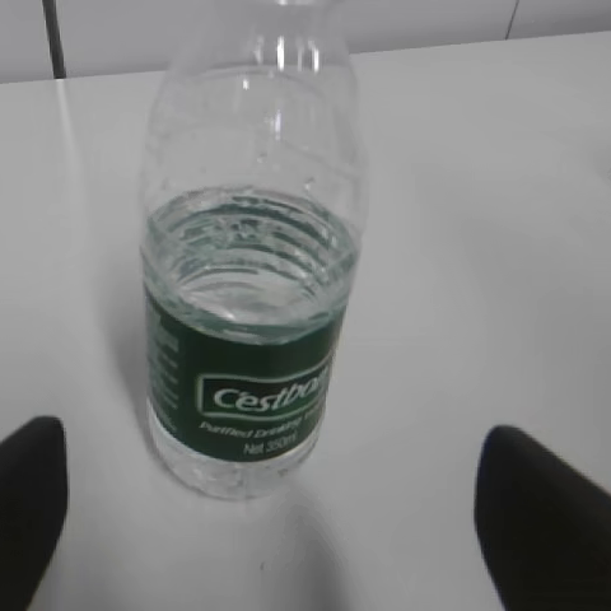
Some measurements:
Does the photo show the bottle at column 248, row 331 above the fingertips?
Yes.
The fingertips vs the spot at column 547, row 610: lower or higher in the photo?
The fingertips are higher in the photo.
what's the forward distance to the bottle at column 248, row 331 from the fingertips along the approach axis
Looks like 0.04m.
